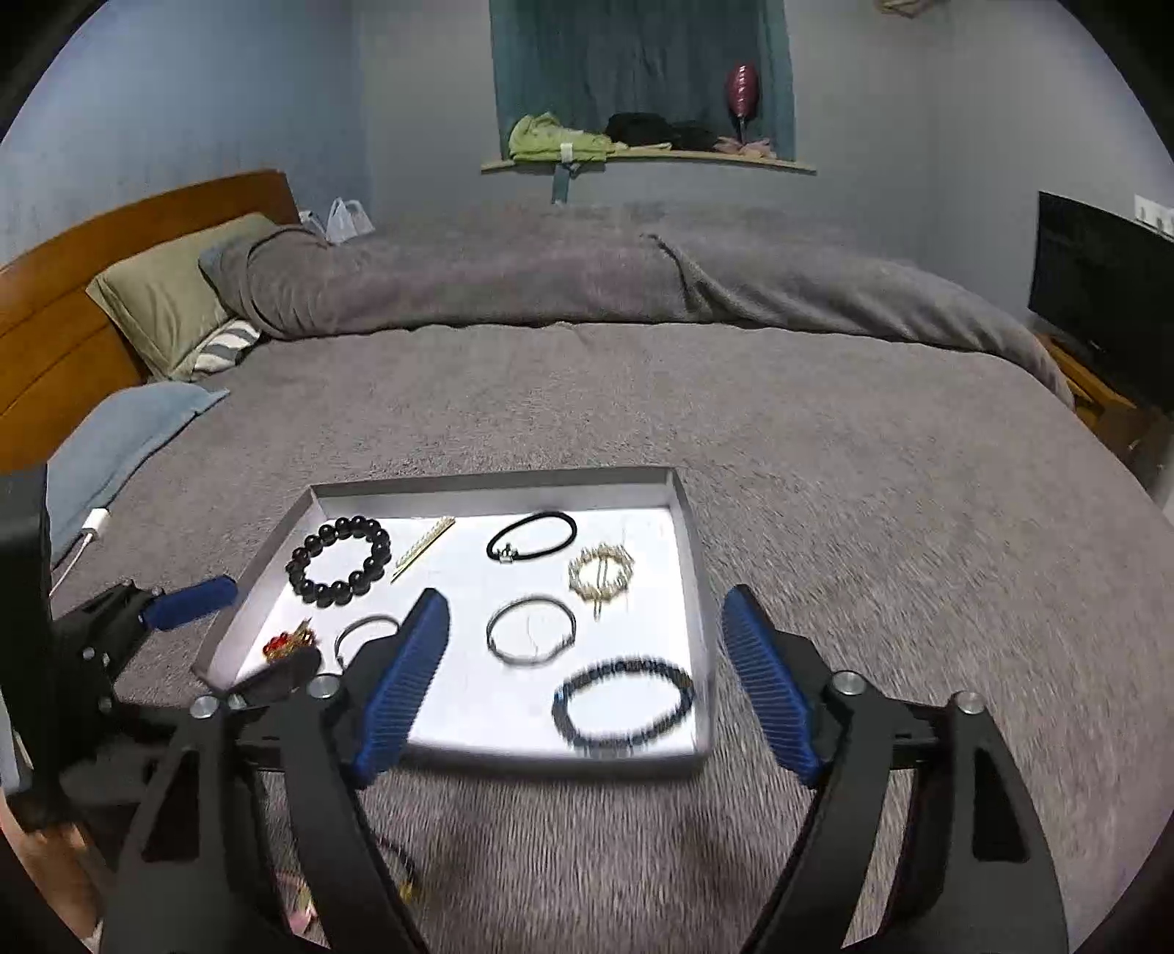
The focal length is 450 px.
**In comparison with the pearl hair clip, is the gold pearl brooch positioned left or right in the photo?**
right

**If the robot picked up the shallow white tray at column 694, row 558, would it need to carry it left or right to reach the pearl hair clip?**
left

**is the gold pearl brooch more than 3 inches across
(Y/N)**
N

